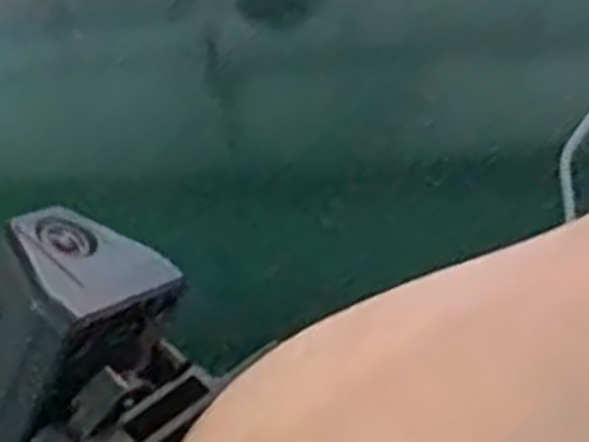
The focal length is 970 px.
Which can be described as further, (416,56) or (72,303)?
(416,56)

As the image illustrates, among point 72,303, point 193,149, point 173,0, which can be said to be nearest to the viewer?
point 72,303

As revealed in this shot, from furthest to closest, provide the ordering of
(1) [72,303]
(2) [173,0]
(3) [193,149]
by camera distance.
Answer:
(3) [193,149], (2) [173,0], (1) [72,303]

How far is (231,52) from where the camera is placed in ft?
3.093

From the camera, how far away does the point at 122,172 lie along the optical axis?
1.003 meters

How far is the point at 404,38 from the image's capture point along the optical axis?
3.143 ft

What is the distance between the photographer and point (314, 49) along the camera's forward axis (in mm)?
948

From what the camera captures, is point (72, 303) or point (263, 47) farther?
point (263, 47)

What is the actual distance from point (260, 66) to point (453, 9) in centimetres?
18.7

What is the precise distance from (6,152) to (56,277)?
84.7 cm

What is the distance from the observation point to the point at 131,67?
94.9cm

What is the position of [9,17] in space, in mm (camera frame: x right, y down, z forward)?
(-268, -192, 891)

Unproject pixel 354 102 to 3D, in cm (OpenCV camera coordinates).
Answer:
(5.8, -11.9, 99.0)

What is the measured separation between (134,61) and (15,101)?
126 millimetres

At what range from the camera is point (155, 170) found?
1011 mm

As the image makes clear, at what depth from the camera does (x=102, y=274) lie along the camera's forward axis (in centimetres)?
17.3

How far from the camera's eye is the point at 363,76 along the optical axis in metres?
0.975

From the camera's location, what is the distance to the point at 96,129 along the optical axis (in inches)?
38.49

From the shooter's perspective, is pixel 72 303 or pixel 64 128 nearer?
pixel 72 303

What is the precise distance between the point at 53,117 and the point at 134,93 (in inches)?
3.39

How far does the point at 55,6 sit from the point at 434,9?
0.359 meters

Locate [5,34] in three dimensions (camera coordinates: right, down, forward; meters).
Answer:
(-0.275, -0.179, 0.901)

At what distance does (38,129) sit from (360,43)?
1.093 feet
